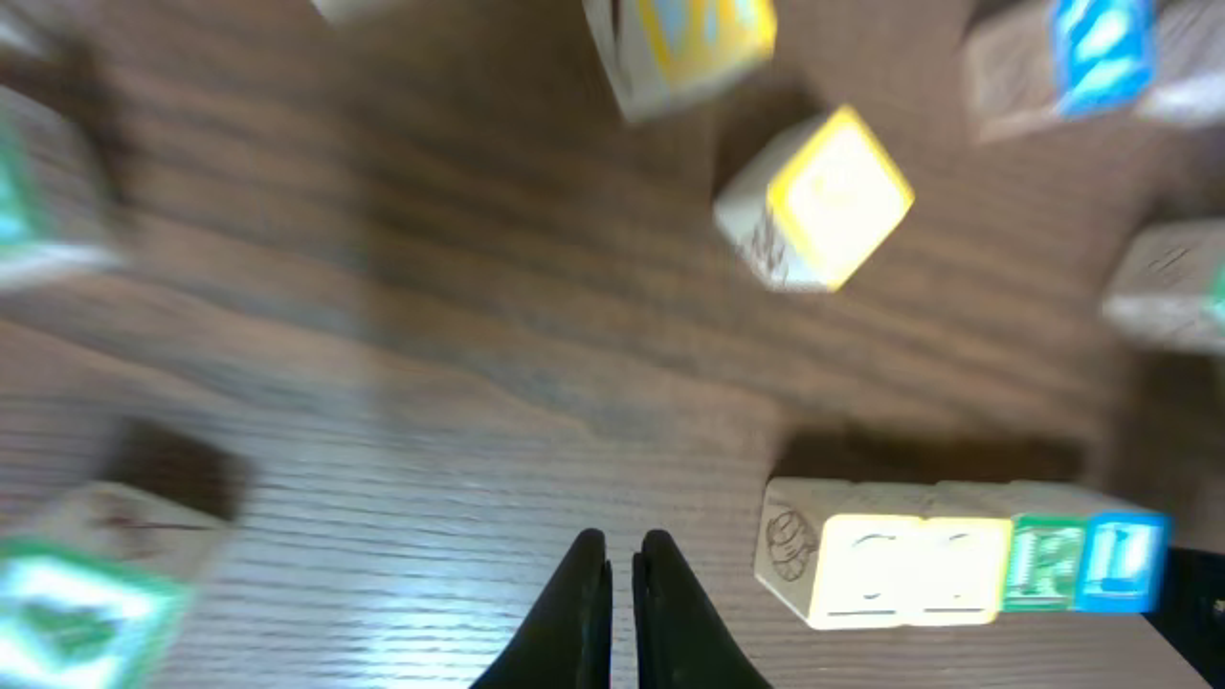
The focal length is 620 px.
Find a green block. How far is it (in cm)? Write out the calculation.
Pixel: (1047, 534)
Edges: (1038, 608), (1052, 516)
Size in pixels = sqrt((1052 - 1038)**2 + (608 - 516)**2) = 93 px
True size ~ 2.7 cm
Distance = focal length * true size / size in pixels = 620 * 2.7 / 93 = 18.0 cm
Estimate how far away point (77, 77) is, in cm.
12.6
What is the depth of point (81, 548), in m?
0.110
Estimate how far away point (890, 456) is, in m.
0.191
